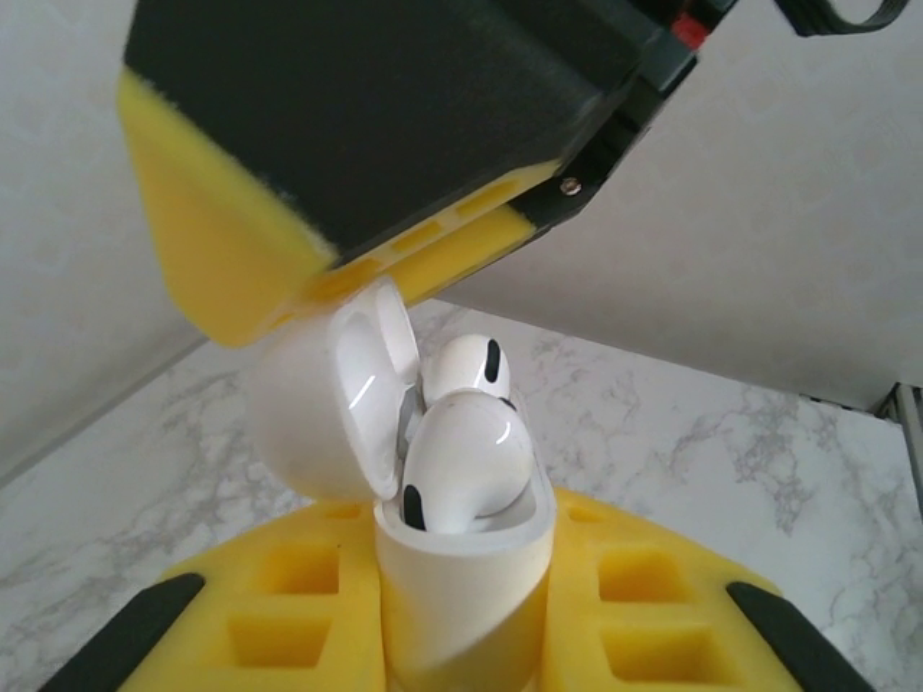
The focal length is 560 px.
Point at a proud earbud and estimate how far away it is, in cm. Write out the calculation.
Location: (469, 462)
Endpoints: (405, 462), (534, 462)
Apparent span = 534 - 405 = 129 px
True span ~ 1.5 cm
Depth = focal length * true span / apparent span = 560 * 1.5 / 129 = 6.5 cm
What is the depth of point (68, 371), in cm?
53.3
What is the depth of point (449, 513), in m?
0.06
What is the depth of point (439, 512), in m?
0.06
